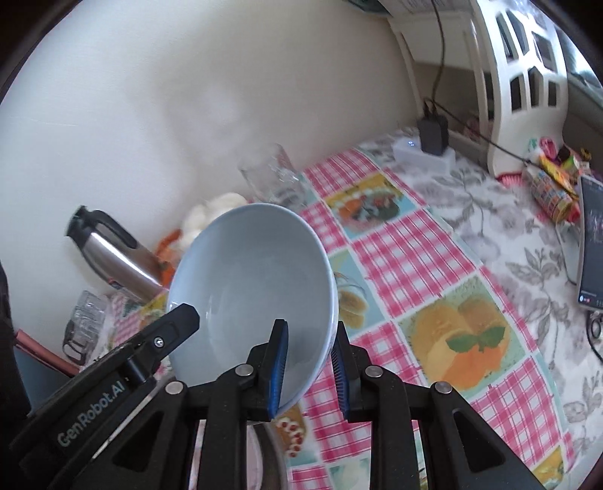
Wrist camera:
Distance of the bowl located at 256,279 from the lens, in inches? 5.6 in
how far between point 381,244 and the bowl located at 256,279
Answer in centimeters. 21.1 cm
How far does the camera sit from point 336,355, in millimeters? 95 mm
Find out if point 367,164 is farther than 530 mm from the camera no
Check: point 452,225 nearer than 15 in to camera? yes
